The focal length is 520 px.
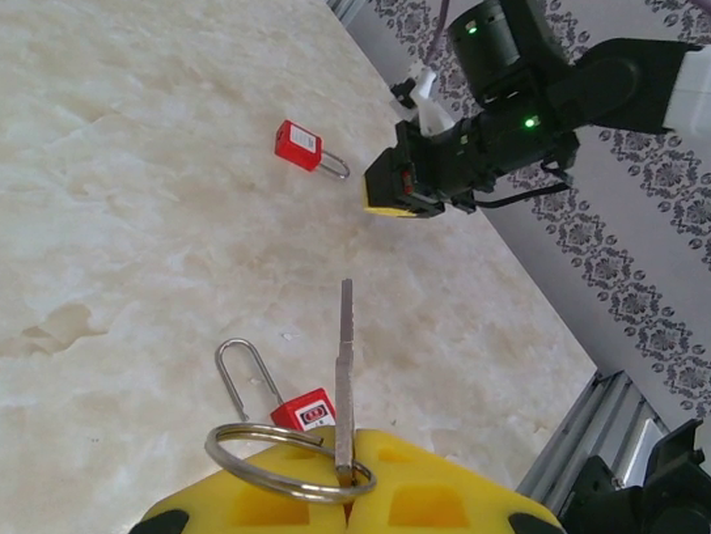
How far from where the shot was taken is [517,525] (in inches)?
2.44

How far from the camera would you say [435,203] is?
46.3 centimetres

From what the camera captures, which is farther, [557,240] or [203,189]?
[557,240]

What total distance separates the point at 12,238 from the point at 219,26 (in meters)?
0.39

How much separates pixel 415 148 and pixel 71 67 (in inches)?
11.66

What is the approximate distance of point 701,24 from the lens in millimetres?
605

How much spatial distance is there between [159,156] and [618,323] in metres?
0.64

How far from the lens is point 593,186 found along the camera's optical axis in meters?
0.71

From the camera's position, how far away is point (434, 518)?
0.242 feet

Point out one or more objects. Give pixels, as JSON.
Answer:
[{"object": "key", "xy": [345, 357]}]

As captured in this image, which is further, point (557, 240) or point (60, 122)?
point (557, 240)

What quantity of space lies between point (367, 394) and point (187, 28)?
435 mm

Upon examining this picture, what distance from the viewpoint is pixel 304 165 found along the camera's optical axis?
0.54 m

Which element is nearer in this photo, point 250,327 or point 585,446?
point 250,327

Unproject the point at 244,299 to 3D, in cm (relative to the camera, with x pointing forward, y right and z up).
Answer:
(39.8, -8.6, -2.5)

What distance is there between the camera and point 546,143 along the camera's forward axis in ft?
1.25

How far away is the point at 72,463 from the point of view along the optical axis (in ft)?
0.88

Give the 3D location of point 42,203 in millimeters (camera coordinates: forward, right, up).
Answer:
(339, -210, 43)
